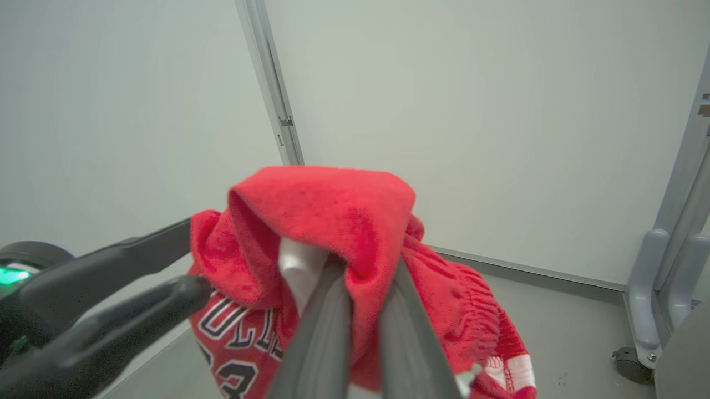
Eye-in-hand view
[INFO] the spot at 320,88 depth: 82.0 cm
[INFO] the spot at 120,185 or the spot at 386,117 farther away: the spot at 386,117
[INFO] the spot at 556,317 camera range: 64.5 cm
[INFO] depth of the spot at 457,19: 55.9 cm
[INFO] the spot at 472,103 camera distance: 61.8 cm
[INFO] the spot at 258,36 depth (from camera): 77.7 cm
